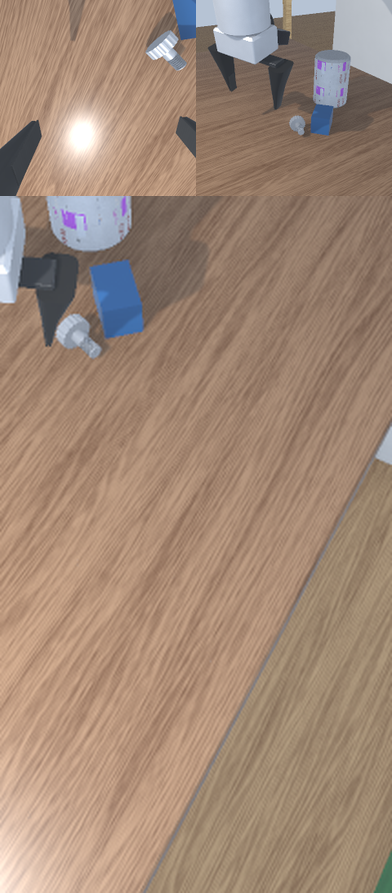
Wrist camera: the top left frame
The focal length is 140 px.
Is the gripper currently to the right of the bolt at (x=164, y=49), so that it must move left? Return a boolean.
False
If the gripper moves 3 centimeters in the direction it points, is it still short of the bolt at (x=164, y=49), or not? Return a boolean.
True
